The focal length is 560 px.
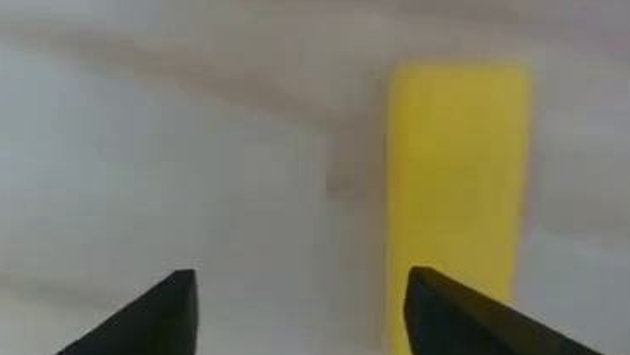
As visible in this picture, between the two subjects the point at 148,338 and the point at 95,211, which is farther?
the point at 95,211

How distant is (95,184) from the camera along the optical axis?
12.8cm

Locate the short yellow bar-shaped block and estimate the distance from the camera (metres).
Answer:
(455, 213), 0.134 metres

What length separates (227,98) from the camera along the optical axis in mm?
126

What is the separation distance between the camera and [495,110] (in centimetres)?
12.8

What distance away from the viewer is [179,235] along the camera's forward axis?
0.440 feet

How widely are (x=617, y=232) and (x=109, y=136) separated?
0.128 metres

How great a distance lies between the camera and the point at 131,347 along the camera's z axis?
68 mm

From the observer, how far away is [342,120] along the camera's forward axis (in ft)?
0.428

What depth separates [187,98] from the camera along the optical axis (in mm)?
125

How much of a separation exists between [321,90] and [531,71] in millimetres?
47

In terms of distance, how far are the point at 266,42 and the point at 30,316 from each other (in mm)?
93

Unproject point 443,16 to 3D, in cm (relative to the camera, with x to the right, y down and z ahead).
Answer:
(2.8, -3.5, 12.6)

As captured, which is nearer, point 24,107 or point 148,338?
point 148,338

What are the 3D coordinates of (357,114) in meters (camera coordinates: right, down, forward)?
(0.009, -0.015, 0.130)

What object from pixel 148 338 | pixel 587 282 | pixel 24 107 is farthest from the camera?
pixel 587 282

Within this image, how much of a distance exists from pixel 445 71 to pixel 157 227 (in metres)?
0.076

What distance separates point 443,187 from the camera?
5.19 inches
